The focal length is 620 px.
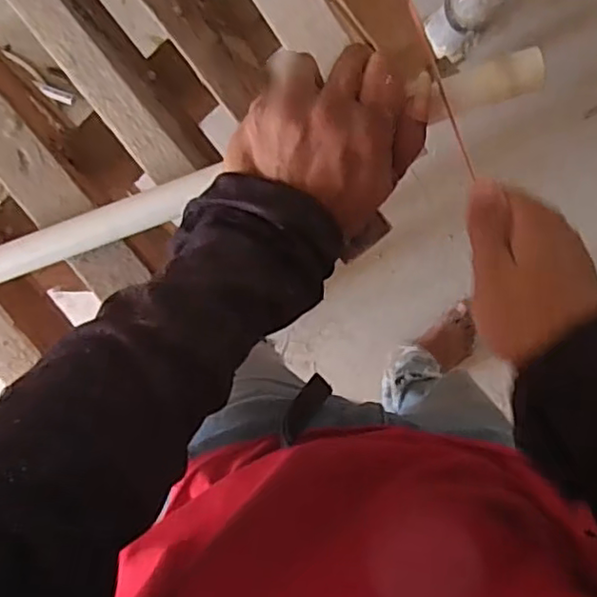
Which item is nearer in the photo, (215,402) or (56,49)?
(215,402)

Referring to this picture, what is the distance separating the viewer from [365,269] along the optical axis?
1232 millimetres

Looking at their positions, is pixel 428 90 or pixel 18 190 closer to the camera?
pixel 428 90

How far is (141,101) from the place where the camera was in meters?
0.404

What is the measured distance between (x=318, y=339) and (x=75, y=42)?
96.4 centimetres

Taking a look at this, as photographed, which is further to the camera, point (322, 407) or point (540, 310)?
point (322, 407)

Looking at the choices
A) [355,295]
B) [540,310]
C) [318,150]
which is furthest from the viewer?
[355,295]

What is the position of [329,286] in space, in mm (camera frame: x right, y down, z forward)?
(68, -26, 1264)

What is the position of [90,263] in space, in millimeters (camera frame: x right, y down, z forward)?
(-137, -24, 425)

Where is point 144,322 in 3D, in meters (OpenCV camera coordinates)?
(-0.072, 0.011, 0.299)

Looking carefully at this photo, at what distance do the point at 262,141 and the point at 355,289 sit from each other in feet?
3.008

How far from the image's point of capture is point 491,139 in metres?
1.127

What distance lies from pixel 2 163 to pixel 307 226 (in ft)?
0.724

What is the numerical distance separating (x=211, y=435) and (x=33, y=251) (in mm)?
205

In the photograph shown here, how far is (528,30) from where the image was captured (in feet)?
3.517

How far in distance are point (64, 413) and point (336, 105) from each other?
196 millimetres

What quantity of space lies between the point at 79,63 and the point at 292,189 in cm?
17.7

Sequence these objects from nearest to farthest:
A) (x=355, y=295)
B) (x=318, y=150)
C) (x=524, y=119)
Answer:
(x=318, y=150) → (x=524, y=119) → (x=355, y=295)

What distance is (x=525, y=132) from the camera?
1117mm

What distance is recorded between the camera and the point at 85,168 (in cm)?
46.2

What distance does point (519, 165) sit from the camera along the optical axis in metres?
1.136

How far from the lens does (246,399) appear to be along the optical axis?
53.6cm

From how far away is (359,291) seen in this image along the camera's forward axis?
123.9 centimetres
